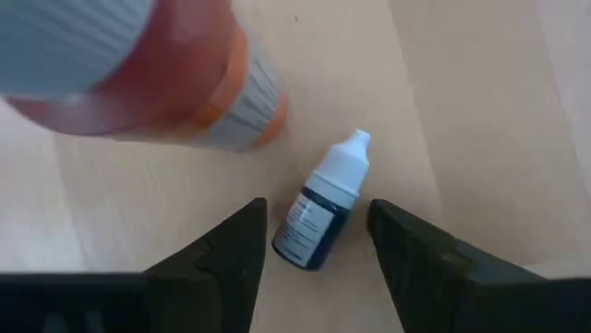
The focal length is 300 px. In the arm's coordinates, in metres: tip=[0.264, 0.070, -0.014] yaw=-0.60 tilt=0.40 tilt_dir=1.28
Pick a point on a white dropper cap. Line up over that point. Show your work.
White dropper cap: at (344, 166)
Spot straight below the gripper: (324, 217)
Offset right in the picture ≈ 0.007 m
Offset up in the picture ≈ 0.018 m
Picture right, in the arm's axes = (cos(yaw), sin(yaw)) = (cos(-0.60), sin(-0.60)) = (0.825, -0.565)
Picture up, in the arm's axes = (-sin(yaw), cos(yaw)) = (0.565, 0.825)
Move = offset right × picture right + offset up × picture up = 0.007 × (0.825, -0.565) + 0.018 × (0.565, 0.825) = (0.016, 0.011) m
New position = tip + move = (0.264, 0.070) + (0.016, 0.011) = (0.280, 0.081) m
Length of the move = √(0.016² + 0.011²) = 0.019 m
Already lined up (within 0.02 m)? 0.019 < 0.02, so yes
